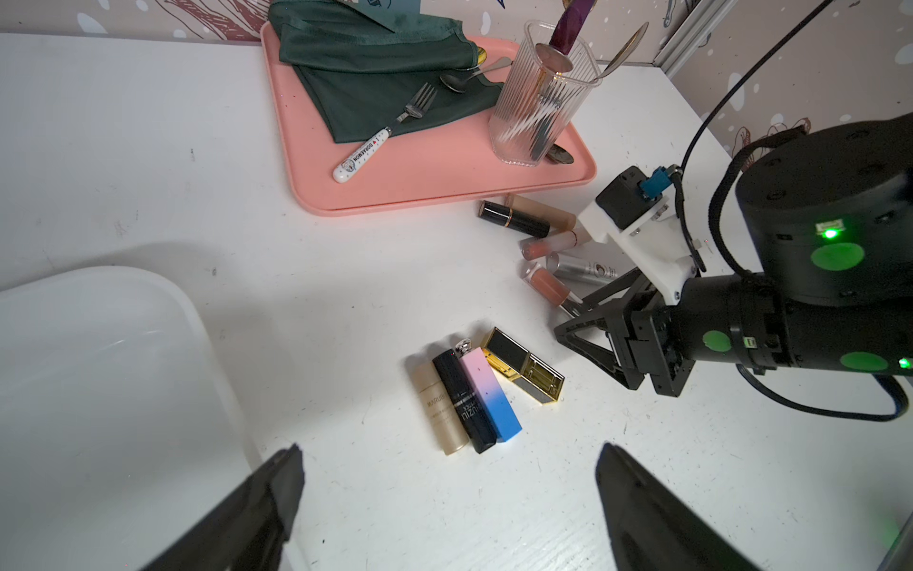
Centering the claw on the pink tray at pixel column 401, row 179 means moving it 5.3 centimeters to the left and 2.2 centimeters up.
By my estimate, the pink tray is 34.4 centimeters from the camera.
